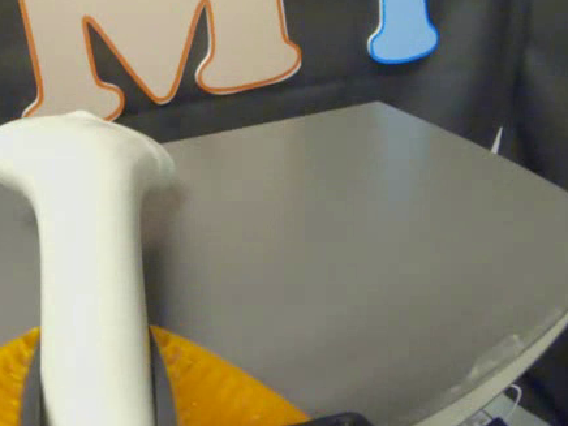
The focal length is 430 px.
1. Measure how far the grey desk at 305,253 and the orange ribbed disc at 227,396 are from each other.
It comes to 0.149 m.
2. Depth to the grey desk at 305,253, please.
Roughly 0.246 m from the viewpoint.
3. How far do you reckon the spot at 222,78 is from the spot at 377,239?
Approximately 0.319 m.
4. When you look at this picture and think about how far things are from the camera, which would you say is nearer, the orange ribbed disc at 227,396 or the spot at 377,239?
The orange ribbed disc at 227,396 sits closer.
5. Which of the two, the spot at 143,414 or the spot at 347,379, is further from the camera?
The spot at 347,379 is further away.
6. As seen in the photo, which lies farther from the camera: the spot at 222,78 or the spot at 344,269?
The spot at 222,78 is further.
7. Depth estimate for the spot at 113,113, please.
I'd estimate 0.439 m.
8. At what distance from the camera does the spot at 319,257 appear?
That's 0.245 m.
